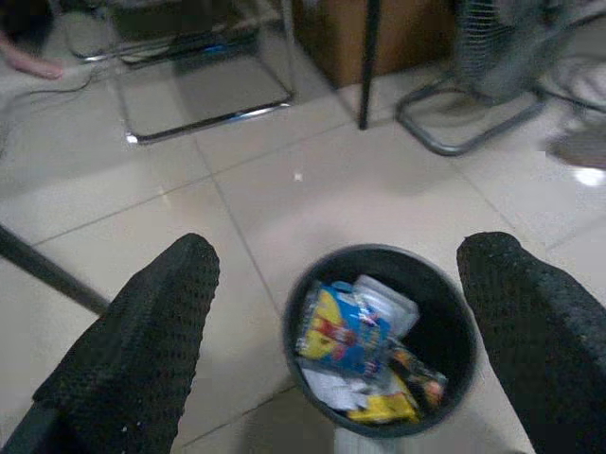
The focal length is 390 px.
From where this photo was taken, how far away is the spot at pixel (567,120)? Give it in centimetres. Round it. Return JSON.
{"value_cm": 103}

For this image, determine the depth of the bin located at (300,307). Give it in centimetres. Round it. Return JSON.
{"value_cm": 53}

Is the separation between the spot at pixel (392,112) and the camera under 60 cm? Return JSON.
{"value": false}

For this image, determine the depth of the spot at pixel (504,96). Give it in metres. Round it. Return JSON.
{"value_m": 0.89}

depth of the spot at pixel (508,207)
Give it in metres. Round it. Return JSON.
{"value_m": 0.88}

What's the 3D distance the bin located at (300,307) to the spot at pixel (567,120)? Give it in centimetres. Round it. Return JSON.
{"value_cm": 95}

